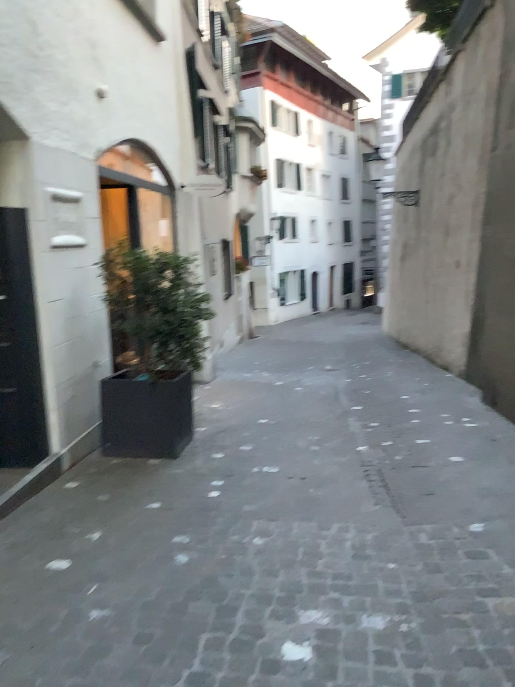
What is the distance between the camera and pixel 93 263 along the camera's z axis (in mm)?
4641

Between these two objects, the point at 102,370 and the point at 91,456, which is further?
the point at 102,370

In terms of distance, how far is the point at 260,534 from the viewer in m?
3.06

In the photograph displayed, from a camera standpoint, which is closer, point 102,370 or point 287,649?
point 287,649

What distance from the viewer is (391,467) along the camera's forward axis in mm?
4098

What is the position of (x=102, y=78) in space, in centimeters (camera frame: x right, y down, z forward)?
(-130, -218, 480)

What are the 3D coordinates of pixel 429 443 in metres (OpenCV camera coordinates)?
(1.40, 0.86, 4.59)

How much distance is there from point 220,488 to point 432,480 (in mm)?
1415

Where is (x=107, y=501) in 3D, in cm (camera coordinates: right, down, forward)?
(-92, 102, 351)

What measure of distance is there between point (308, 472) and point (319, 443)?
69 cm

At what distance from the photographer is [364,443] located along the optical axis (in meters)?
4.68

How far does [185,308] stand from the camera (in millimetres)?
4438

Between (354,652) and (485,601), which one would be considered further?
(485,601)

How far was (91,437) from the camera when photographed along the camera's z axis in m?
4.52

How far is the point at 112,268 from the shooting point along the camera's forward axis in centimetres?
449

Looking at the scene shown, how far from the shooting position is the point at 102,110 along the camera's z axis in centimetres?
480

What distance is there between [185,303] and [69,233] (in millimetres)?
1002

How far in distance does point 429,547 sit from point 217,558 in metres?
1.07

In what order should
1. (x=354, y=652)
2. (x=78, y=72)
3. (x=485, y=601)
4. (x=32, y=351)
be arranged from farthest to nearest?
(x=78, y=72) > (x=32, y=351) > (x=485, y=601) > (x=354, y=652)

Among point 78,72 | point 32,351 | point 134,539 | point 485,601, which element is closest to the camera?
point 485,601

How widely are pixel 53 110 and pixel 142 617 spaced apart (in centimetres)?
332

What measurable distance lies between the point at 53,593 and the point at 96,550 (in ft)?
1.34

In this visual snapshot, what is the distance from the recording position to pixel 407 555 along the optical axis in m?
2.81
